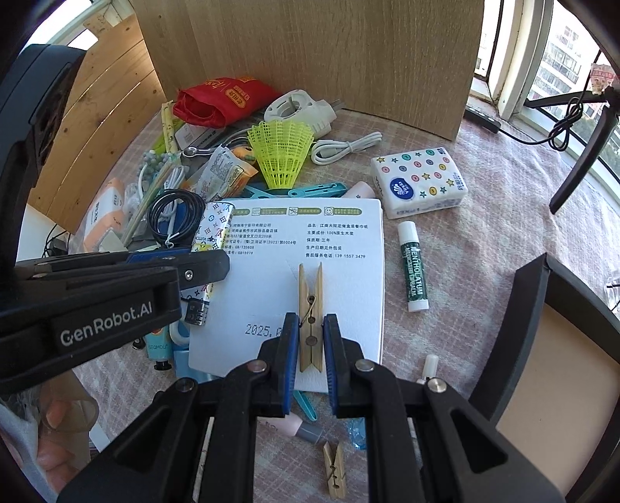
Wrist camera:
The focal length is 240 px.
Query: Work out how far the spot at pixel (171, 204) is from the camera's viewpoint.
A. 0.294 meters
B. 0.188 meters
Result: B.
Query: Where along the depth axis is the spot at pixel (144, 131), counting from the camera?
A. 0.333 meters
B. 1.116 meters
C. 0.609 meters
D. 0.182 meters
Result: A.
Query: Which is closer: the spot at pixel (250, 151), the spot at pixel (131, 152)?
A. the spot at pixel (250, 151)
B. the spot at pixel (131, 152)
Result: A.
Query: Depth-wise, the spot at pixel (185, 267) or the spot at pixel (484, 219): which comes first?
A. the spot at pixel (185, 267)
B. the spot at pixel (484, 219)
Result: A.
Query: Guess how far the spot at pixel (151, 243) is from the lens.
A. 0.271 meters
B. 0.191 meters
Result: B.
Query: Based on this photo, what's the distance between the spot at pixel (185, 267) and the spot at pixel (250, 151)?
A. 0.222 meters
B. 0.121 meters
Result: B.
